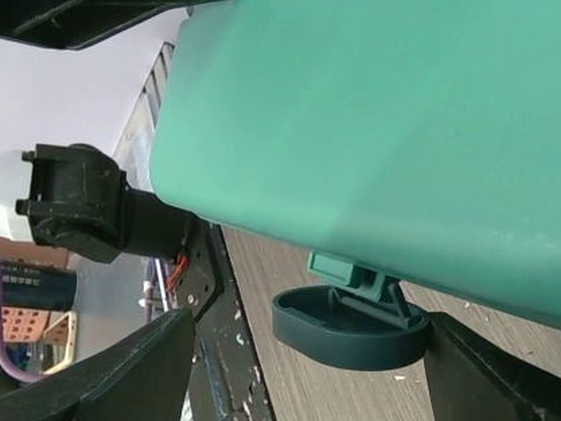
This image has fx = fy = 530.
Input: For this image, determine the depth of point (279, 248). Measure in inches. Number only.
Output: 15.9
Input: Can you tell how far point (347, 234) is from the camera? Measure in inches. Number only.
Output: 4.1
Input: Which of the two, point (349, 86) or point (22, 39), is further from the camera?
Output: point (22, 39)
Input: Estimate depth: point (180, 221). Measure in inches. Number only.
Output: 20.1
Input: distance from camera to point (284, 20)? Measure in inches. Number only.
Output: 5.6
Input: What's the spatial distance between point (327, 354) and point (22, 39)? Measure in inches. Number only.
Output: 6.2
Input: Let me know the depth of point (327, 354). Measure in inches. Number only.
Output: 4.9
